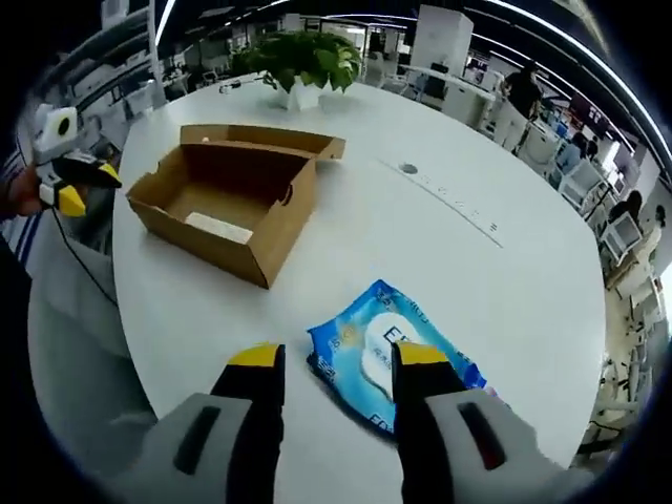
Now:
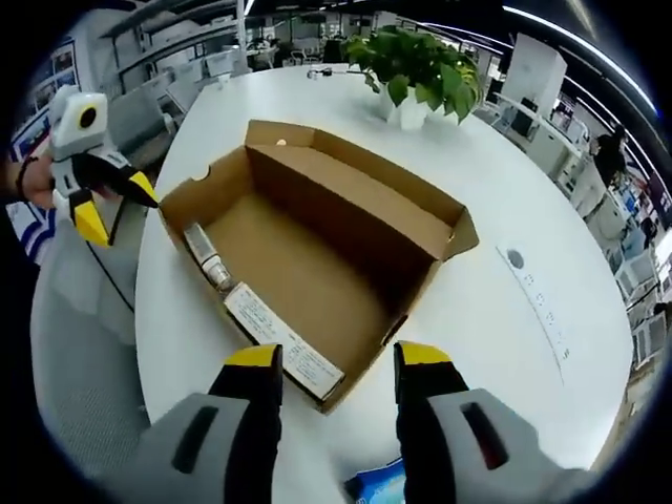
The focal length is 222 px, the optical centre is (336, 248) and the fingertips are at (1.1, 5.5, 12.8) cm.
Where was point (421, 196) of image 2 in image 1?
[309, 144]
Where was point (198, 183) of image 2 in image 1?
[153, 175]
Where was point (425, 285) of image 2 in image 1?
[307, 173]
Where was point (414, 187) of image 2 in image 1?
[306, 140]
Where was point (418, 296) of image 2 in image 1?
[301, 174]
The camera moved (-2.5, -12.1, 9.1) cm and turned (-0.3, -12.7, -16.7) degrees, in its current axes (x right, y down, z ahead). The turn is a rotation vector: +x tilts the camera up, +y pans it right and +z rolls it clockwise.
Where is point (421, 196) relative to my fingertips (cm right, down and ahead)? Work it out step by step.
Match in image 1: (309, 144)
Lens distortion: too large to triangulate
Estimated depth ≈ 30.5 cm
Right of the camera ≈ 12.5 cm
Down from the camera ≈ -7.6 cm
From the fingertips = (right, down, depth) − fingertips = (12.5, -7.6, 30.5) − (1.1, 5.5, 12.8) = (11.4, -13.1, 17.7) cm
Would the fingertips close on that exact spot? no
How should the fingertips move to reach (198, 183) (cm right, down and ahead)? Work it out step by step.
Match in image 1: (153, 175)
Lens distortion: too large to triangulate
Estimated depth ≈ 24.1 cm
Right of the camera ≈ -18.1 cm
Down from the camera ≈ -8.6 cm
From the fingertips = (right, down, depth) − fingertips = (-18.1, -8.6, 24.1) − (1.1, 5.5, 12.8) = (-19.2, -14.1, 11.3) cm
Would the fingertips close on that exact spot? no
